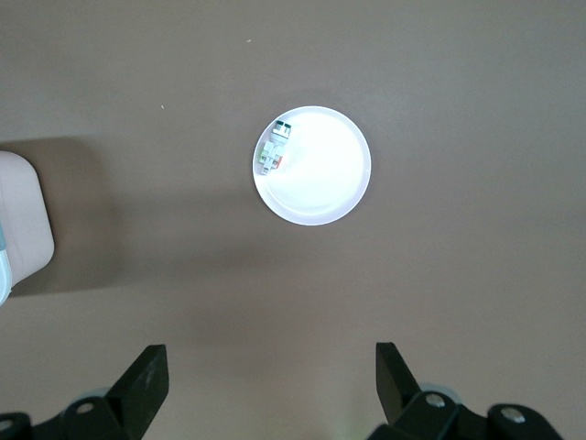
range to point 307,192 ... 22.7 in.
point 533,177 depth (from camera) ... 22.4 in.
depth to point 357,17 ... 20.7 in.
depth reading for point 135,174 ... 22.5 in.
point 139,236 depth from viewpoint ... 23.3 in.
